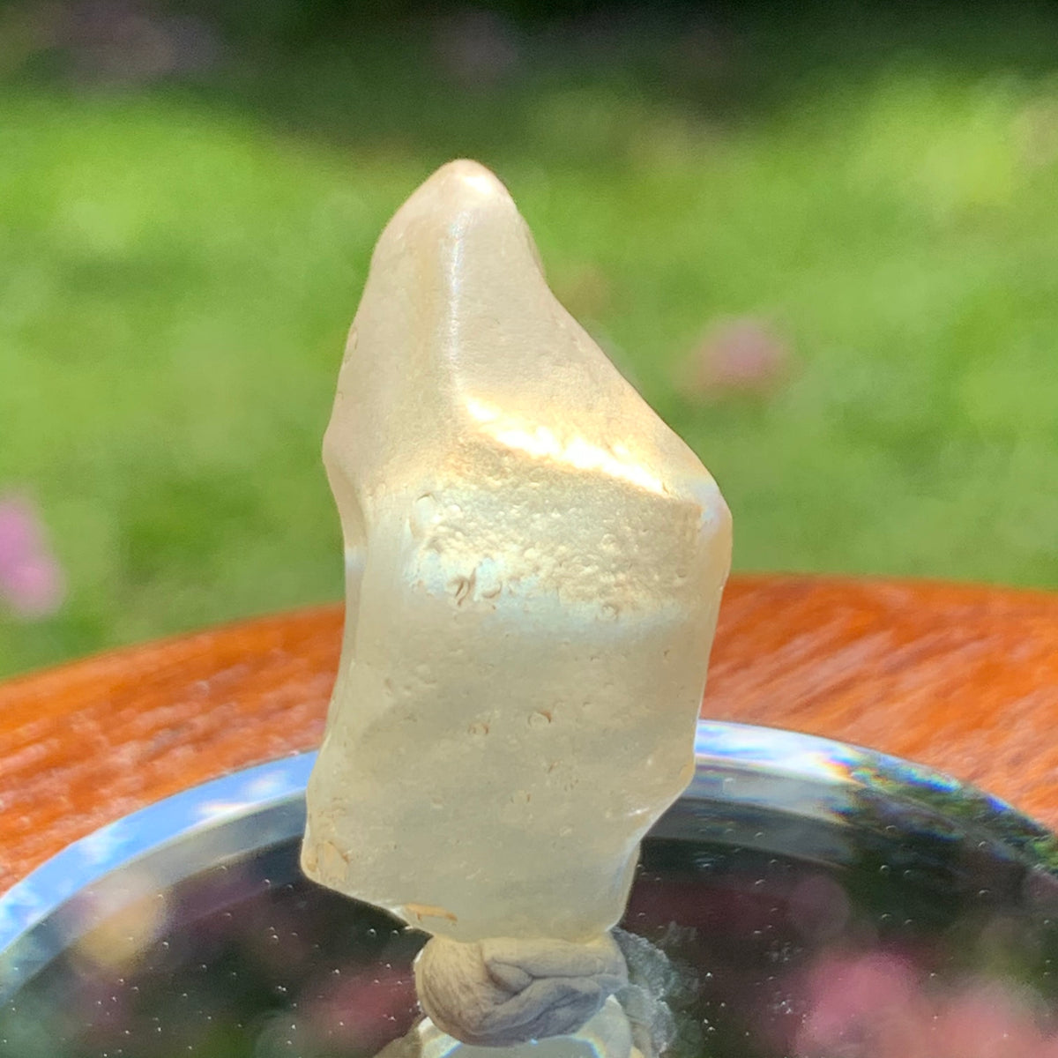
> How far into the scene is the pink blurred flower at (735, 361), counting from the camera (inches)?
41
